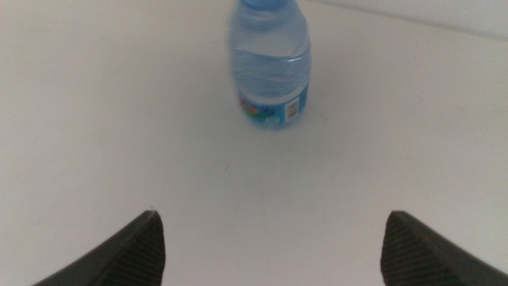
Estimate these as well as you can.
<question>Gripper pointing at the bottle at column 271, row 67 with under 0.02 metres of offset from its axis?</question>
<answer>Nope.</answer>
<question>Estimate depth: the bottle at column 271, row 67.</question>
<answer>0.269 metres.</answer>
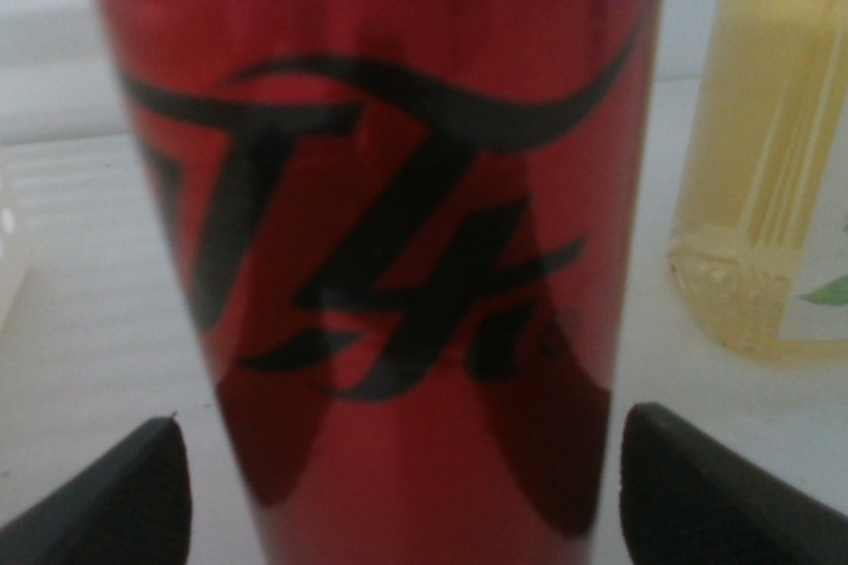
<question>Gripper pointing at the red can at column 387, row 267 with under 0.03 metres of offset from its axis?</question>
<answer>Yep.</answer>
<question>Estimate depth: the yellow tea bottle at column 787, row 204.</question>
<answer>0.177 metres.</answer>
